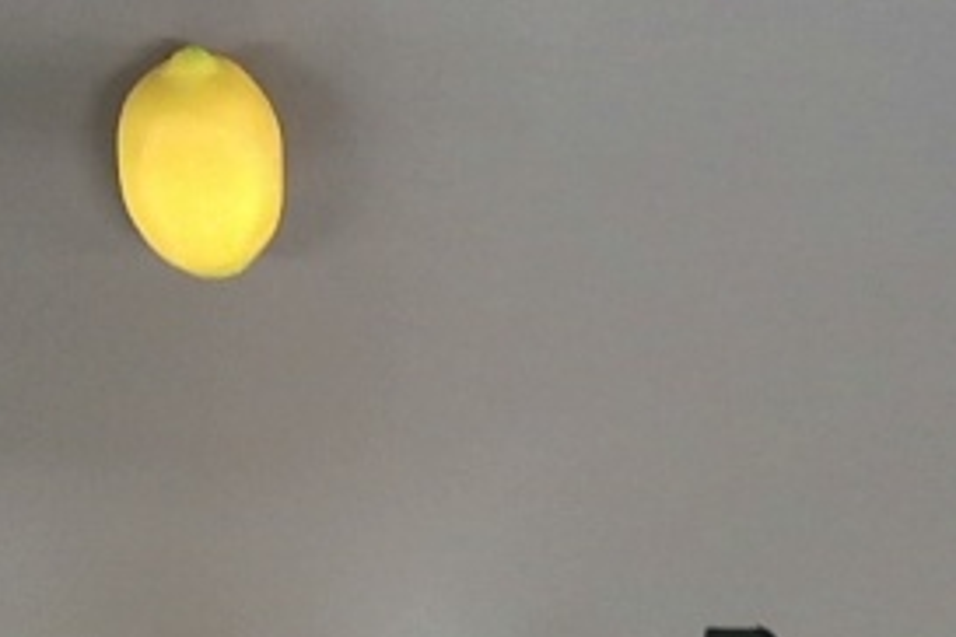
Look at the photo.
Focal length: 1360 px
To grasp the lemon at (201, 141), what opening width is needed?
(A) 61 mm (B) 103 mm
A
